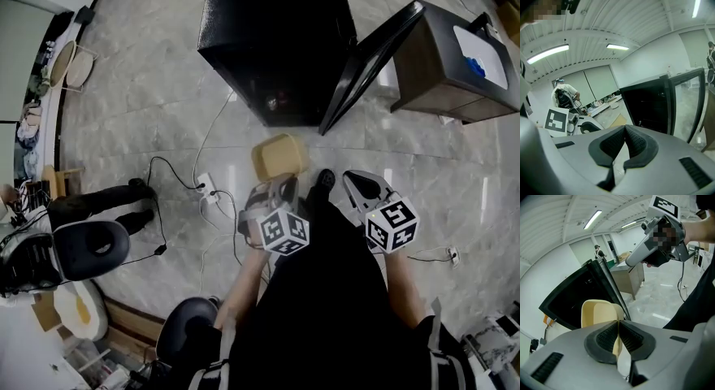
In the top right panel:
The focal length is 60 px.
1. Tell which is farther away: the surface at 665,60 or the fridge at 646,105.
surface at 665,60
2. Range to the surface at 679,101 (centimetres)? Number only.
19.9
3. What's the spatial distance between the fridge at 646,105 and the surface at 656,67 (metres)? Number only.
3.215
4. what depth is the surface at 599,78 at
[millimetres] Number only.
3527
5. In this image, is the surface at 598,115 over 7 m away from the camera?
No.
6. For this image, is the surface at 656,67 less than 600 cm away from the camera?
Yes.
